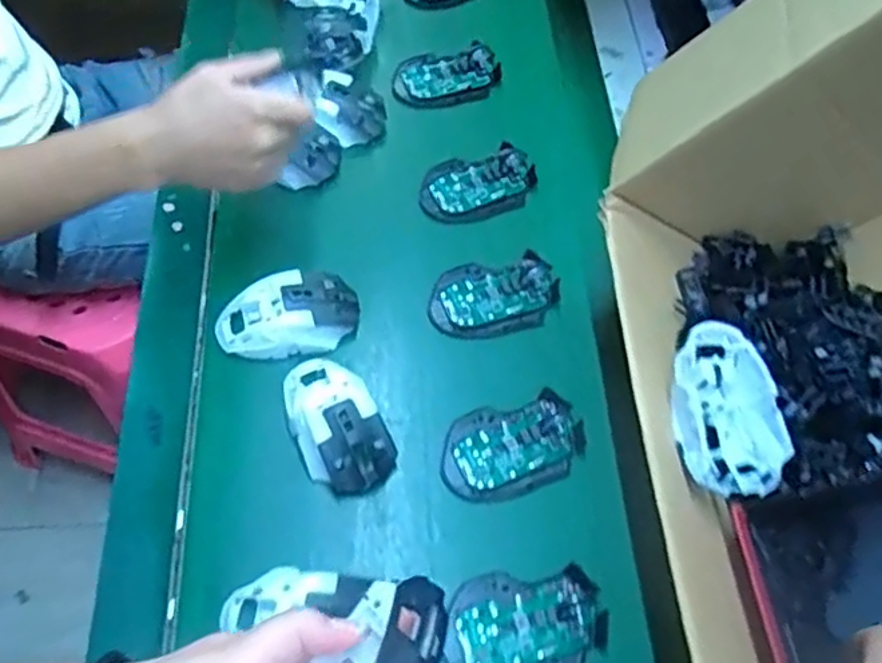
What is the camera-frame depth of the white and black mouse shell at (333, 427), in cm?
58.7
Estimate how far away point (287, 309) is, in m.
0.608
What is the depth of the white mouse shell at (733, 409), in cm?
51.0
